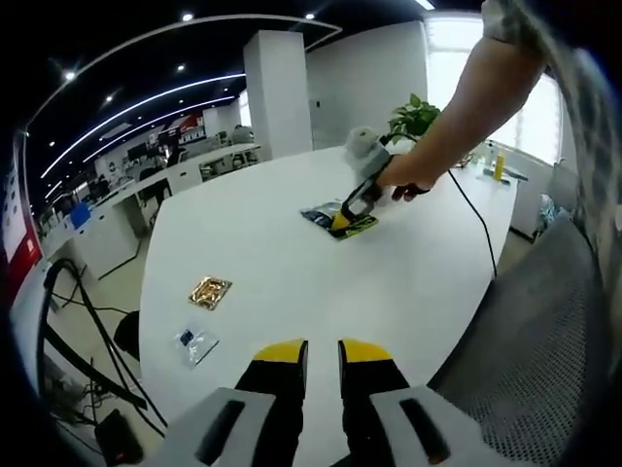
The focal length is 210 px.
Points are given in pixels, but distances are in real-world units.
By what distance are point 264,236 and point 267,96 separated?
2.704m

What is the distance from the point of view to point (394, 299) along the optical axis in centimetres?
24.6

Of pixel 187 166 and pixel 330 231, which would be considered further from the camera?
pixel 187 166

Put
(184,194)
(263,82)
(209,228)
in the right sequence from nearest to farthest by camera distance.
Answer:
(209,228) → (184,194) → (263,82)

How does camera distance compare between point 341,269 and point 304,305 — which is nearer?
point 304,305

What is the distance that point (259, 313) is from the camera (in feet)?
0.798

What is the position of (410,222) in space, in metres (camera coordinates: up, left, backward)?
(0.048, -0.188, -0.398)

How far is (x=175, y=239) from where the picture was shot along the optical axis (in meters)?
0.423

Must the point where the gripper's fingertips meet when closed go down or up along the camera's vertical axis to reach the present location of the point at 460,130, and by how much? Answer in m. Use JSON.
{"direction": "up", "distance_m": 0.209}

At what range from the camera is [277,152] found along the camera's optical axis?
8.720ft

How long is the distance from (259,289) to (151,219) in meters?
3.220

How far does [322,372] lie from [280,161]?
1030mm

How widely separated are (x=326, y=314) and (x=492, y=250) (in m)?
0.341

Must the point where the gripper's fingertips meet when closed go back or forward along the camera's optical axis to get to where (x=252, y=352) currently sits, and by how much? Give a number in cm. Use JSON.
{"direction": "forward", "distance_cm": 7.3}

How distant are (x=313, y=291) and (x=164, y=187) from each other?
3.147 metres

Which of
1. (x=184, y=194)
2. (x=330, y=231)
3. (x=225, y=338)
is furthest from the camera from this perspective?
(x=184, y=194)

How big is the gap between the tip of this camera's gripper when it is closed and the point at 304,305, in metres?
0.130

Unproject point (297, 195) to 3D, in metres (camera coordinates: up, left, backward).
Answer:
(0.140, 0.062, -0.559)

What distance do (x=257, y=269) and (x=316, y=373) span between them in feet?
0.627

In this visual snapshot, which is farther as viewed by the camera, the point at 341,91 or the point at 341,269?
the point at 341,91

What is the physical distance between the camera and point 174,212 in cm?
58.8

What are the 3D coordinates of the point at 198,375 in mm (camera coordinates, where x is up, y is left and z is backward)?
(-146, 137, -167)

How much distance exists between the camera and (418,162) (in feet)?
0.895

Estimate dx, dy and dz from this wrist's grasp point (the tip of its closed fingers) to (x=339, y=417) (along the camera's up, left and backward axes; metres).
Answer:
(-0.104, -0.020, -0.011)

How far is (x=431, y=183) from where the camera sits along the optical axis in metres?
0.294

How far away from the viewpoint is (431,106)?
0.804m

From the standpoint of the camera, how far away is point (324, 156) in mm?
1006
